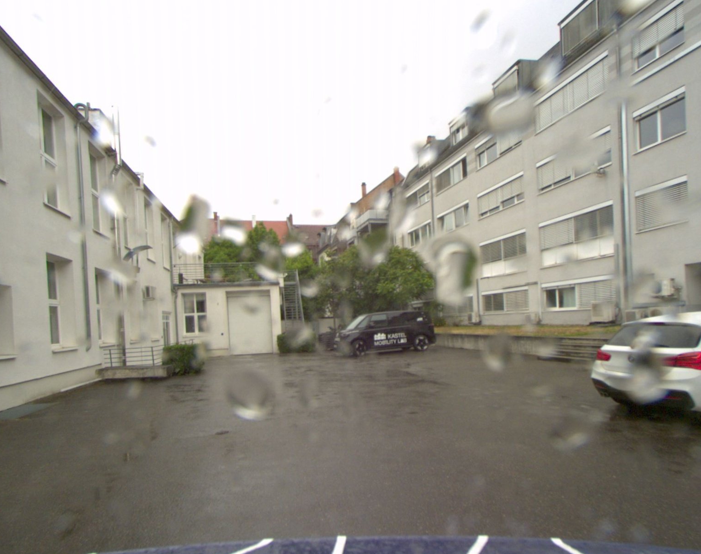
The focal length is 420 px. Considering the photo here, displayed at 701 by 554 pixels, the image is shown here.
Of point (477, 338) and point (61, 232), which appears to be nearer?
point (61, 232)

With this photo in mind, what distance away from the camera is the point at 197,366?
1313cm

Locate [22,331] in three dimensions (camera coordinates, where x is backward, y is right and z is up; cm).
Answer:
(-884, -711, -118)

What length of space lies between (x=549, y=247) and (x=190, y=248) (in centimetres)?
2196

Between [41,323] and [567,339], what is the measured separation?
1467 cm

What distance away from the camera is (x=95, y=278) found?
13.7 metres

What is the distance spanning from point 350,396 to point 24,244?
7.95 m

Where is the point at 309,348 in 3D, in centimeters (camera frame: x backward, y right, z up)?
(-2165, -217, -381)

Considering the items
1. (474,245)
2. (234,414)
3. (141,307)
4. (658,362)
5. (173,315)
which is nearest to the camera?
(658,362)

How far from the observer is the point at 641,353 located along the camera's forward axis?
220 inches

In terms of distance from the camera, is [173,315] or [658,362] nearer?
[658,362]

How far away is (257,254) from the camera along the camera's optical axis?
53573mm

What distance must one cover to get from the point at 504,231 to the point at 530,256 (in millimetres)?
2700

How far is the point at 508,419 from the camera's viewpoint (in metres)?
6.46

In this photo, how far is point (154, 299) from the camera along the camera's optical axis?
57.5 ft

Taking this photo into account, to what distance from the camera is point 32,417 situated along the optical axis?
7.89 m

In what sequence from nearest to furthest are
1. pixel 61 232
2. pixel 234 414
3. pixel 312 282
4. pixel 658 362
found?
pixel 658 362
pixel 234 414
pixel 61 232
pixel 312 282

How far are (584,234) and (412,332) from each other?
9.11 m

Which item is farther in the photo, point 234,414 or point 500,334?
point 500,334

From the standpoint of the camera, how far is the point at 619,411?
5248 millimetres

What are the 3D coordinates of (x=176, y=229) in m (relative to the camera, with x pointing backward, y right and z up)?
(-24.93, -10.28, 2.67)

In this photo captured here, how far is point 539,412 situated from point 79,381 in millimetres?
11531

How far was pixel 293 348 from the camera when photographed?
70.3 feet
